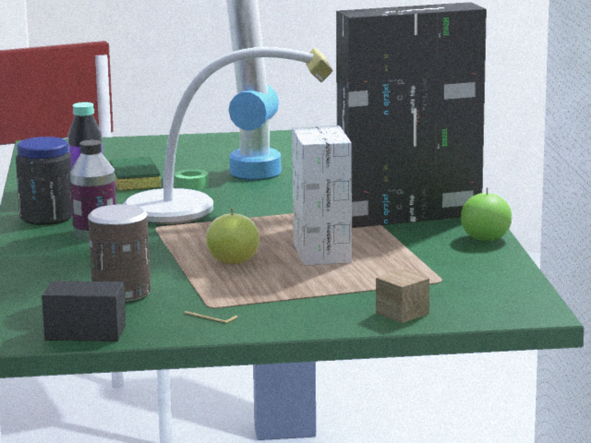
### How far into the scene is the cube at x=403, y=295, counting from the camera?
1.95 meters

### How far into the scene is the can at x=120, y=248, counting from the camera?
2.01 meters

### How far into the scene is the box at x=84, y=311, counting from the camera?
1.91 meters

